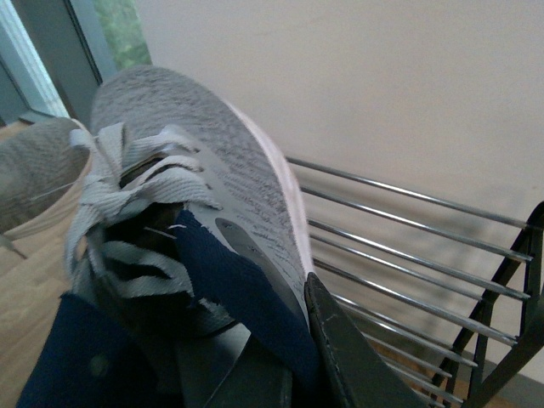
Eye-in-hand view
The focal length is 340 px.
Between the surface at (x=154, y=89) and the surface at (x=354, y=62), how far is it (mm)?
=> 354 mm
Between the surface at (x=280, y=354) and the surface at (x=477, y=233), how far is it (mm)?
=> 504 mm
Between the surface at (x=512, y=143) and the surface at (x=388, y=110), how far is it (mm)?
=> 151 mm
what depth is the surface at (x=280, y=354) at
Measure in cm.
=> 6.5 cm
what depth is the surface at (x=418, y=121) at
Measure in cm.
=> 44.1 cm
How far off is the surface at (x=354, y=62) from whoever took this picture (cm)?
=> 43.8 cm
